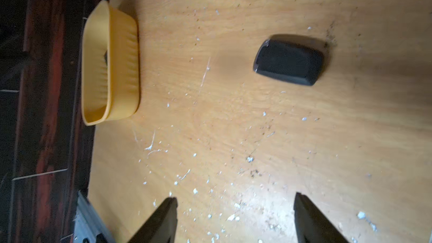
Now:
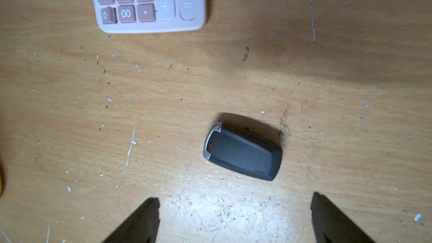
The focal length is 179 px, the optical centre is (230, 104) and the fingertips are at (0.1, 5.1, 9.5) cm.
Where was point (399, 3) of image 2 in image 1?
out of view
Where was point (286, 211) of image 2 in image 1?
[326, 127]
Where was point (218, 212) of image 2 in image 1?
[261, 125]
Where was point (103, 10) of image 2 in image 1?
out of view
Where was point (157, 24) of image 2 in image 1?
out of view
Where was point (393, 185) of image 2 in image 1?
out of view
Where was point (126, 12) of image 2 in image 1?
out of view
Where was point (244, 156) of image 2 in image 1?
[285, 62]
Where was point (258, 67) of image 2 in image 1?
out of view
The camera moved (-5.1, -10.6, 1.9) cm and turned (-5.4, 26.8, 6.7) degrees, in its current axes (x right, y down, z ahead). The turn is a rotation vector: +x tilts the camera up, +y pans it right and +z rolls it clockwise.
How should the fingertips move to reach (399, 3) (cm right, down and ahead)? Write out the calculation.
In image 1: out of view, so can't triangulate
Estimated depth ~ 15.1 cm
Right of the camera ~ 14.3 cm
Down from the camera ~ -8.0 cm
From the fingertips = (right, down, depth) - fingertips = (14.3, -8.0, 15.1) - (0.1, 5.1, 9.5) = (14.2, -13.1, 5.6) cm
Between the fingers? no
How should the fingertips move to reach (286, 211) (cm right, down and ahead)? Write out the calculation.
In image 1: (326, 127)
Lens distortion: small
Corrected for the turn = (326, 127) rotated by (5.4, -26.8, -6.7) degrees = (235, 103)
Disparity in y = 103 - 211 = -108 px
Pixels from centre = 103 - 104 = -1 px
Depth = (focal length * move down - pixels from centre * move ahead) / disparity = (179 * (-10.6) - (-1) * 1.9) / (-108) = (-1897.4 - (-1.9)) / (-108) = -1895.5 / (-108) = 17.6 cm
Right of the camera ~ 5.4 cm
Down from the camera ~ 9.9 cm
From the fingertips = (right, down, depth) - fingertips = (5.4, 9.9, 17.6) - (0.1, 5.1, 9.5) = (5.3, 4.8, 8.1) cm
Between the fingers? no
